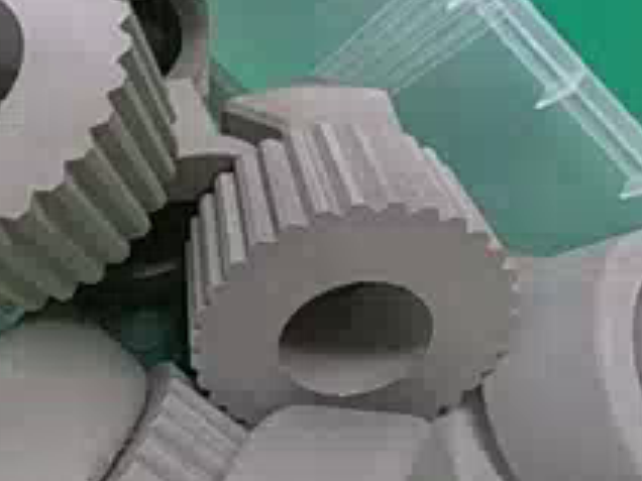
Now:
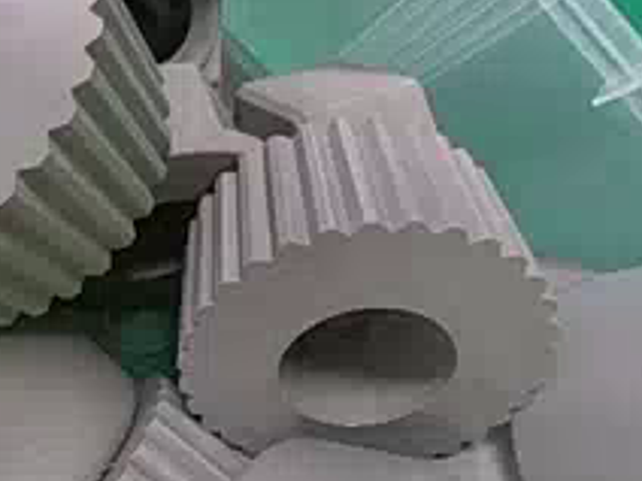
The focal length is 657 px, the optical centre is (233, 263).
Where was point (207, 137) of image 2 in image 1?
[205, 143]
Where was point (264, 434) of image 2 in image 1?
[265, 405]
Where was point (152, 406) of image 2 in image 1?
[165, 384]
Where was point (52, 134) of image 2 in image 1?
[94, 131]
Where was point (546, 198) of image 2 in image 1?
[500, 194]
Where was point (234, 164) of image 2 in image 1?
[231, 166]
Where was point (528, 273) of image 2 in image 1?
[491, 246]
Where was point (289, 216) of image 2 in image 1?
[286, 203]
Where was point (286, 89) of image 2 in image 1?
[271, 101]
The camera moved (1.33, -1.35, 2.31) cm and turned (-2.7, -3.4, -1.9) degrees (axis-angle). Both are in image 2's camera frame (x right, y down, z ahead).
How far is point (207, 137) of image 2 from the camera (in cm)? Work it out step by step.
Same point in image 1: (205, 143)
Lens distortion: small
With the camera's turn undone = (205, 143) rotated by (2.7, 3.4, 1.9) degrees = (248, 111)
Disparity in x = 248 - 207 = 41 px
Pixels from centre = 248 - 233 = 15 px
Depth = (focal length · move right - pixels from centre · move ahead) / disparity = (657 · 1.33 - 15 · 2.31) / 41 = (873.81 - 34.65) / 41 = 839.16 / 41 = 20.5 cm
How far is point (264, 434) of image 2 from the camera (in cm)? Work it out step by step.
Same point in image 1: (265, 405)
Lens distortion: small
With the camera's turn undone = (265, 405) rotated by (2.7, 3.4, 1.9) degrees = (300, 375)
Disparity in y = 375 - 434 = -59 px
Pixels from centre = 375 - 263 = 112 px
Depth = (focal length · move down - pixels from centre · move ahead) / disparity = (657 · (-1.35) - 112 · 2.31) / (-59) = (-886.95 - 258.72) / (-59) = -1145.67 / (-59) = 19.4 cm
